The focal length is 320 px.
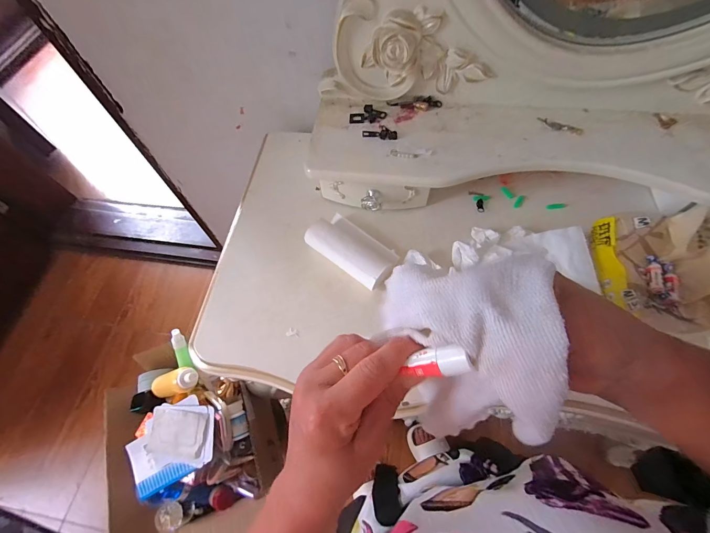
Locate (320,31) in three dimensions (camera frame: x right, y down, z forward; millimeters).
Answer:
(-57, -387, 536)

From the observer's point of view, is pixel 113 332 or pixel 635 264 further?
pixel 113 332

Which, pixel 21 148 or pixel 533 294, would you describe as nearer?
pixel 533 294

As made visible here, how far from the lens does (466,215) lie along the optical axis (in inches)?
20.41

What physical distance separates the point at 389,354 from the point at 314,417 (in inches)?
2.13

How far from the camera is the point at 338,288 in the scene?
0.471m

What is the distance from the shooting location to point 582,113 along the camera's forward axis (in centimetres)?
47.3

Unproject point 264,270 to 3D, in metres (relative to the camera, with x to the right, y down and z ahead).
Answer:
(-0.140, 0.006, 0.503)

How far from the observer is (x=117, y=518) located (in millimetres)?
603

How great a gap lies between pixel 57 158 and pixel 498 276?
2.254m

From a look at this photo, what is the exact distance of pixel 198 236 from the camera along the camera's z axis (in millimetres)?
1427

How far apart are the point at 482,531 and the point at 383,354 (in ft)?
0.365

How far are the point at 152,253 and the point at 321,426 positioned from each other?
5.149ft

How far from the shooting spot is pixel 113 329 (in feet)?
4.431

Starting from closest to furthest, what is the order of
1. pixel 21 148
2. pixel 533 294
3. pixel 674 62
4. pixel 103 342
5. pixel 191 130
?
pixel 533 294, pixel 674 62, pixel 191 130, pixel 103 342, pixel 21 148

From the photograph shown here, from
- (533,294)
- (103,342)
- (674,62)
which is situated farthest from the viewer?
(103,342)

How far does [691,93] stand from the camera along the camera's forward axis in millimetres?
438

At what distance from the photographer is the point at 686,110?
45.4 centimetres

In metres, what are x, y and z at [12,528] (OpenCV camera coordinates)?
(-1.101, 0.841, 1.045)

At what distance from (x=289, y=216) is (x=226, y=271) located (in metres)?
0.133

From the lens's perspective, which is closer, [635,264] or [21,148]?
[635,264]

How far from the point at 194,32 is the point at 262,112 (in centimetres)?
15.9

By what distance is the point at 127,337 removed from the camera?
4.356ft
